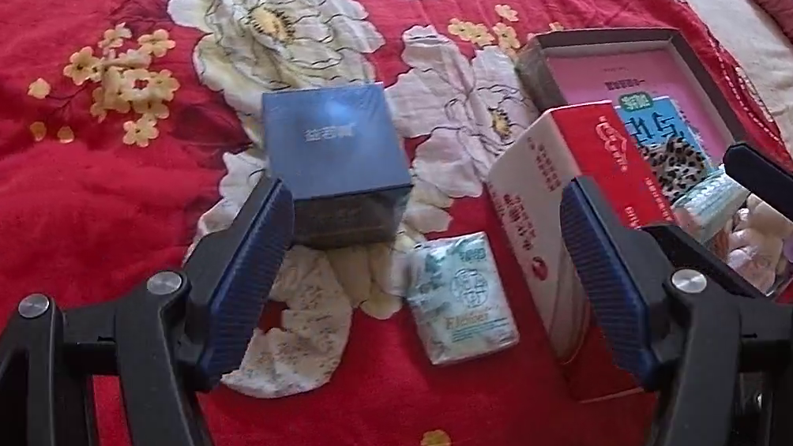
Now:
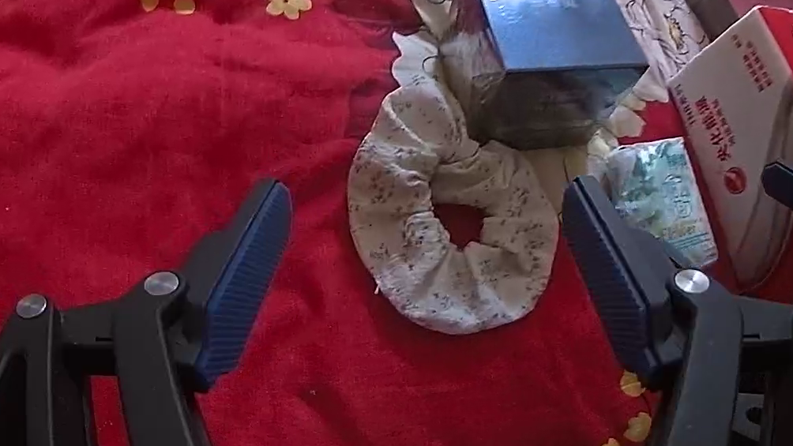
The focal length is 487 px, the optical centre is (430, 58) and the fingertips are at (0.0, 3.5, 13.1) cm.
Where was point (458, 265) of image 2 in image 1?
[262, 346]
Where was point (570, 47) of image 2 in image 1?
[341, 176]
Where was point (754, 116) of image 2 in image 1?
[547, 214]
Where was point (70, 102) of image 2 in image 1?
out of view
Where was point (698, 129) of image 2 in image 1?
[507, 220]
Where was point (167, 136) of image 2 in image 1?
[53, 245]
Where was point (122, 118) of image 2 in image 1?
[22, 231]
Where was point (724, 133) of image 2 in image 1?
[527, 226]
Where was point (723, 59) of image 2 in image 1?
[521, 159]
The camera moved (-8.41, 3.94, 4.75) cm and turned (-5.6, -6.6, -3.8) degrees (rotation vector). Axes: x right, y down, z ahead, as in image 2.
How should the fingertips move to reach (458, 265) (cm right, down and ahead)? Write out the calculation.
Same point in image 1: (262, 346)
Lens distortion: too large to triangulate
Depth by eye ~ 18.8 cm
Right of the camera ~ 1.2 cm
Down from the camera ~ 8.6 cm
From the fingertips = (right, down, depth) - fingertips = (1.2, 8.6, 18.8) - (0.0, 3.5, 13.1) = (1.2, 5.1, 5.7) cm
Between the fingers? no
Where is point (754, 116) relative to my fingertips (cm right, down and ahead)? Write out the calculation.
Same point in image 1: (547, 214)
Lens distortion: too large to triangulate
Depth by eye ~ 22.7 cm
Right of the camera ~ 18.2 cm
Down from the camera ~ 3.2 cm
From the fingertips = (right, down, depth) - fingertips = (18.2, 3.2, 22.7) - (0.0, 3.5, 13.1) = (18.2, -0.3, 9.6) cm
Between the fingers? no
